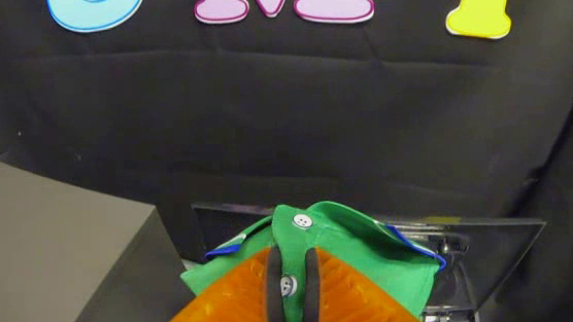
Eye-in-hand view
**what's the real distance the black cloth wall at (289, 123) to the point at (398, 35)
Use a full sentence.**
A string stretched from the black cloth wall at (289, 123) to the point at (398, 35) would measure 340 mm.

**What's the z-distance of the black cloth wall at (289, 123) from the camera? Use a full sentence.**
The camera is separated from the black cloth wall at (289, 123) by 789 mm.

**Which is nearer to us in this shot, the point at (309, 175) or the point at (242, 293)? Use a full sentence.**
In this photo, of the point at (309, 175) and the point at (242, 293), the one closer to the camera is the point at (242, 293).

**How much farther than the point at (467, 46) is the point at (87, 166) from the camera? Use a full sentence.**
Along the optical axis, the point at (87, 166) is offset behind the point at (467, 46) by 355 mm.

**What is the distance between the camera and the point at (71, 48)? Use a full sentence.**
The z-distance from the camera to the point at (71, 48) is 688 mm.

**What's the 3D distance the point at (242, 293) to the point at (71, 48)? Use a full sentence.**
The distance separating the point at (242, 293) and the point at (71, 48) is roughly 866 mm.

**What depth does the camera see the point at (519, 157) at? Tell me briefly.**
The scene depth at the point at (519, 157) is 796 mm.

